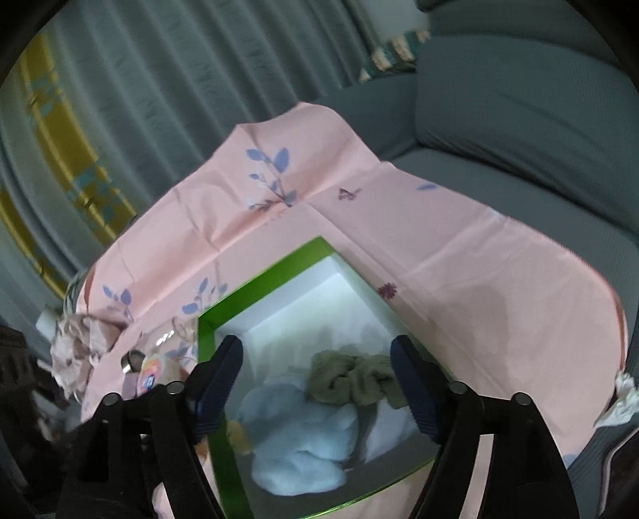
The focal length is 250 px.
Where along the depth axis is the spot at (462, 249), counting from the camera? 29.9 cm
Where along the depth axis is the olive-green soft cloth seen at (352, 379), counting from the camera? 17.3 cm
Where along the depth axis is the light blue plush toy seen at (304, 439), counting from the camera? 14.6 cm
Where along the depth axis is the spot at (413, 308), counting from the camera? 26.8 cm
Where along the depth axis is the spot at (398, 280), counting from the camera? 30.6 cm
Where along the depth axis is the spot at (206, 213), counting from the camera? 56.0 cm
